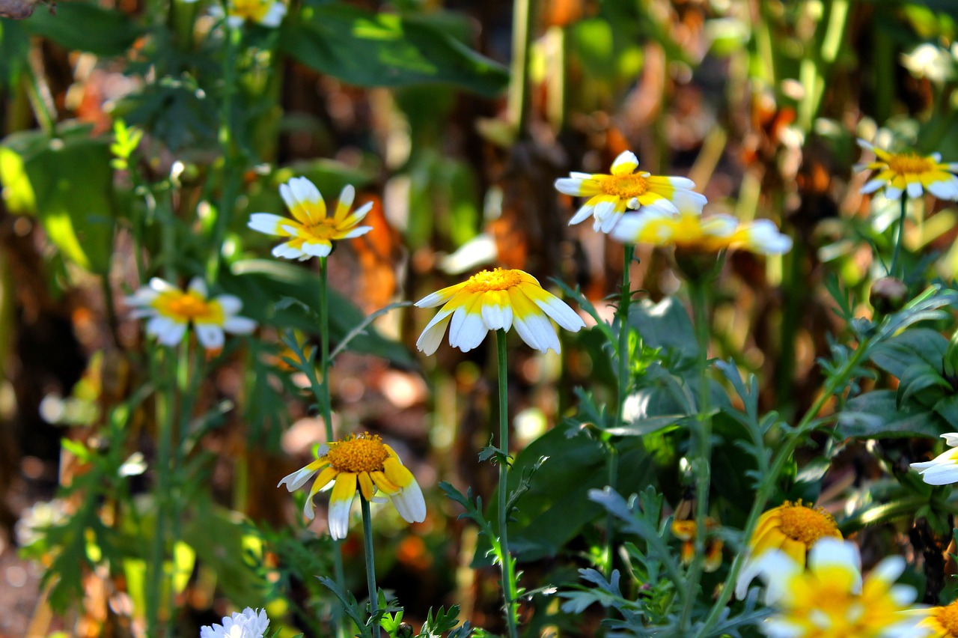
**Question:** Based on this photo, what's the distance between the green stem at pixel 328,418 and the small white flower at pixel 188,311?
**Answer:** 0.095 m.

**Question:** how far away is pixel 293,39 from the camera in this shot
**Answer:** 0.551 m.

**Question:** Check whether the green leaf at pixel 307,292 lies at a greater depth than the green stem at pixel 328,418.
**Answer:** Yes.

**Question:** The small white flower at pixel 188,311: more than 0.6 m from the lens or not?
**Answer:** No.

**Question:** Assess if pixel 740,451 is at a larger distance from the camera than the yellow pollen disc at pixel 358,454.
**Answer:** Yes.

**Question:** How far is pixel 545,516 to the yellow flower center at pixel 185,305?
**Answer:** 0.147 m.

